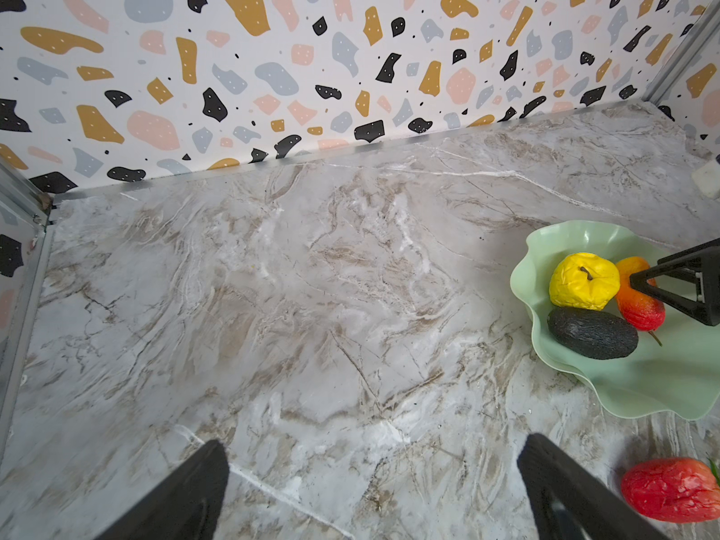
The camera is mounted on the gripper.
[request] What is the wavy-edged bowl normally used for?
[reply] It is normally used for holding or serving food such as fruit.
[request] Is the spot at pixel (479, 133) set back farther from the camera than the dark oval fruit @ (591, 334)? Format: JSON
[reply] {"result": true}
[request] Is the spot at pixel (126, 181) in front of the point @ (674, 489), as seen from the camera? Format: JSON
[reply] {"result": false}
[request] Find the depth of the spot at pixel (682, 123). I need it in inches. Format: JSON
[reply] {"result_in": 24.8}
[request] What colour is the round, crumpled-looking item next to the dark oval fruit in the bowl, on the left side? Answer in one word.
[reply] Yellow
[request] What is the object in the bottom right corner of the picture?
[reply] It is a shiny, wrinkled red object that looks like a toy pepper.
